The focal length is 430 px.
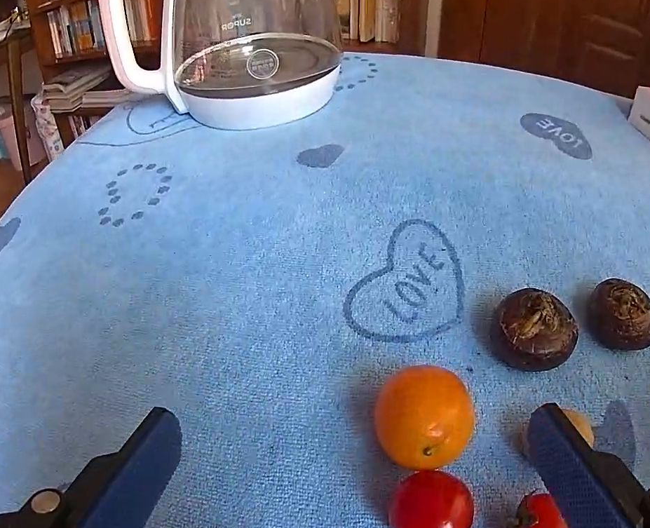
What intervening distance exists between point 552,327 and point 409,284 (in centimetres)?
7.5

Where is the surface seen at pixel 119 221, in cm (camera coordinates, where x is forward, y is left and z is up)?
(24.9, 12.9, 2.8)

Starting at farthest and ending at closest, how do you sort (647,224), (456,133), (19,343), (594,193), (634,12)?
(634,12)
(456,133)
(594,193)
(647,224)
(19,343)

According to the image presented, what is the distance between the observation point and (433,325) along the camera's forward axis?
0.649ft

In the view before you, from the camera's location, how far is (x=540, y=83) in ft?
1.339

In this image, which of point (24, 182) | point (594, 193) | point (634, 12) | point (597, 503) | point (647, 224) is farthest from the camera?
point (24, 182)

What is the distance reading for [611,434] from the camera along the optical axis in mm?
150

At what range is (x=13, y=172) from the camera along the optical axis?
1921mm

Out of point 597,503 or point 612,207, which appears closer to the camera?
point 597,503

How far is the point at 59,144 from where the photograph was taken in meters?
1.774

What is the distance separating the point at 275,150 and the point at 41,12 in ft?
6.269

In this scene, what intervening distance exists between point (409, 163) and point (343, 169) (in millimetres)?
47

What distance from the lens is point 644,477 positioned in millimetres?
132

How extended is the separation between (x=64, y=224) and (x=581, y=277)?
0.321 m

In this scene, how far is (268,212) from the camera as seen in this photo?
9.99 inches

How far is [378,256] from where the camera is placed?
228mm

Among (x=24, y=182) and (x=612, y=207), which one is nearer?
(x=612, y=207)

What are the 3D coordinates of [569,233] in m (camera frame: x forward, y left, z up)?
(0.238, -0.152, 0.020)

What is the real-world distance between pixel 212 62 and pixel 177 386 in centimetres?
25.0

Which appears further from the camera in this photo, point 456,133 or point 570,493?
point 456,133

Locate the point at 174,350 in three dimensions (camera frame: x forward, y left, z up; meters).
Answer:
(0.188, 0.070, -0.039)

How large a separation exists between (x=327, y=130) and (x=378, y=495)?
0.263m

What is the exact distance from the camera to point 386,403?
0.465 ft
